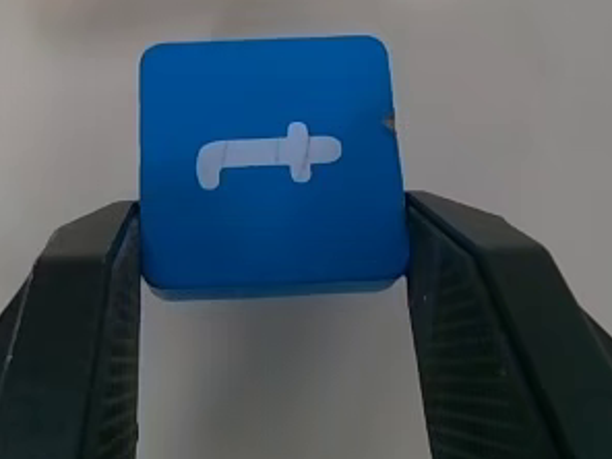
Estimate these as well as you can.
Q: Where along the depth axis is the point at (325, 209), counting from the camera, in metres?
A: 0.095 metres from the camera.
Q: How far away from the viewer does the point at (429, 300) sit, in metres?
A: Estimated at 0.091 metres.
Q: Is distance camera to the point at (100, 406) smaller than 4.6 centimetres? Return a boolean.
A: false
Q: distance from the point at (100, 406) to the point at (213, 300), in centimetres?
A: About 3.9 centimetres.
